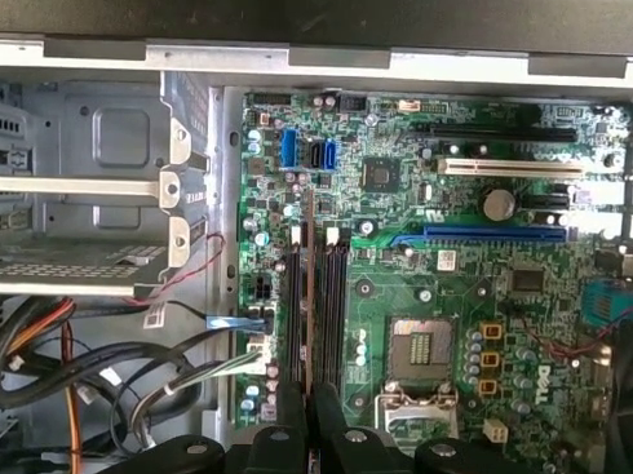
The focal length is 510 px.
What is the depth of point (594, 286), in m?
0.320
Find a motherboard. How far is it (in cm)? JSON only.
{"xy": [425, 235], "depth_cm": 31.7}
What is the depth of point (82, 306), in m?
0.321
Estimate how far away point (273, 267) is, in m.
0.316
